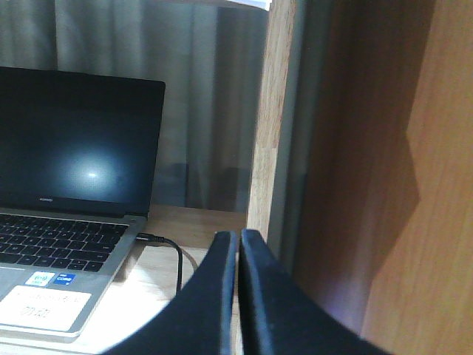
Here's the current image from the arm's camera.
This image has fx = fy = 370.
Centering the claw on the paper seen at x=45, y=308 means moving it 7.2 in to the left and 7.4 in down.
The paper seen at x=45, y=308 lies ahead of the gripper tips, along the gripper axis, by 7.3 in.
